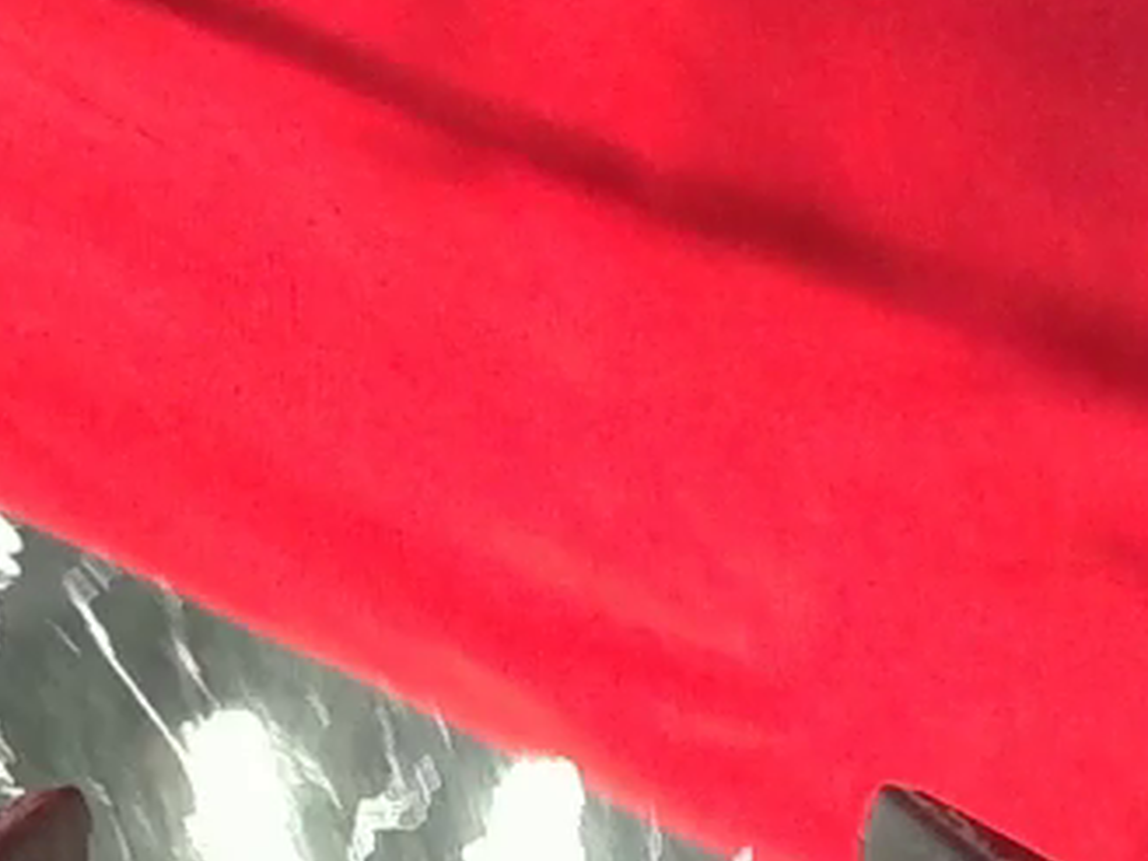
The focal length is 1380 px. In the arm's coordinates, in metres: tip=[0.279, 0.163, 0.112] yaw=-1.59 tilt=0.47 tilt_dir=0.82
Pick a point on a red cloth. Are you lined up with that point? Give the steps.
Red cloth: pixel (579, 204)
Spot straight below the gripper: (693, 442)
Error right in the image ≈ -0.021 m
Error up in the image ≈ 0.038 m
Image right, in the arm's axes = (cos(yaw), sin(yaw)) = (cos(-1.59), sin(-1.59)) = (-0.019, -1.000)
Image up, in the arm's axes = (-sin(yaw), cos(yaw)) = (1.000, -0.019)
Move = error right × image right + error up × image up = -0.021 × (-0.019, -1.000) + 0.038 × (1.000, -0.019) = (0.038, 0.020) m
Goal = tip + move = (0.279, 0.163) + (0.038, 0.020) = (0.317, 0.183) m
Distance to move = √(0.038² + 0.020²) = 0.043 m
Lined up (within 0.02 m)? 0.043 ≥ 0.02, so no
